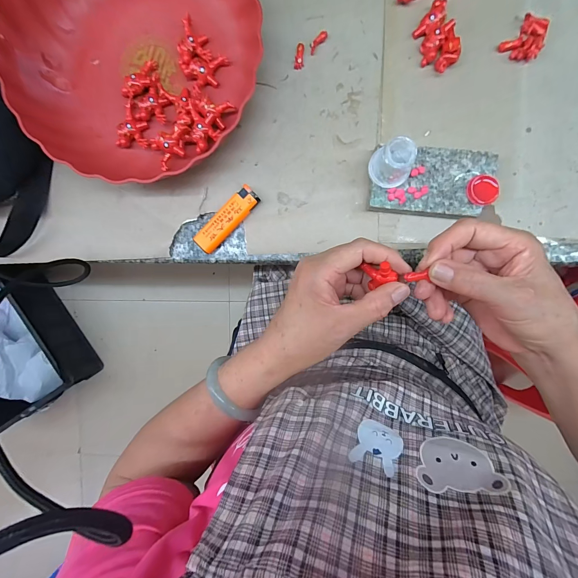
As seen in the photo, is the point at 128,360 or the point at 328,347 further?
the point at 128,360

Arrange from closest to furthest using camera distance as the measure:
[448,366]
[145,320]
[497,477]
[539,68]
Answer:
[497,477] < [539,68] < [448,366] < [145,320]

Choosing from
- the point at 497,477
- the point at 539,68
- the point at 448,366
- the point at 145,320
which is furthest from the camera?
the point at 145,320

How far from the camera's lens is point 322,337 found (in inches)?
8.54

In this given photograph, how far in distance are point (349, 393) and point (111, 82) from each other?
41.4cm

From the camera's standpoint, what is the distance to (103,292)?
3.722ft

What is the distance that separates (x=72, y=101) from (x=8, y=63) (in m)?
0.052

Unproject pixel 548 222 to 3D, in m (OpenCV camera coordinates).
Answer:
(0.253, -0.065, 0.284)

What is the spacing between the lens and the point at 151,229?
0.326 m

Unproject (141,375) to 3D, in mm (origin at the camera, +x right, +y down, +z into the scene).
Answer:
(-565, 330, 1138)

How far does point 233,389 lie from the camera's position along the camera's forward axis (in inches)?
9.90

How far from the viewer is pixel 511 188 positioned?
28.6 cm

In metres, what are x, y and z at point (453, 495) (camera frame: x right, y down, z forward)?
(0.100, 0.126, 0.179)

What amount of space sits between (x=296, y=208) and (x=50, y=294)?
3.879 feet

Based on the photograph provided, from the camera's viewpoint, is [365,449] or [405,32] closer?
[365,449]

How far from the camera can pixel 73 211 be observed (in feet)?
1.118

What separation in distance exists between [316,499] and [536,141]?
0.363 m

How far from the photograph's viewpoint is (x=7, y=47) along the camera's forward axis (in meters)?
0.284

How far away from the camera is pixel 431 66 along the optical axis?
0.944ft

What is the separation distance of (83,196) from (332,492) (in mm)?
377

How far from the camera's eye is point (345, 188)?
0.303 meters

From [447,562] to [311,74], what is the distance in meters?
0.390

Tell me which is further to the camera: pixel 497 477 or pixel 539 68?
pixel 539 68
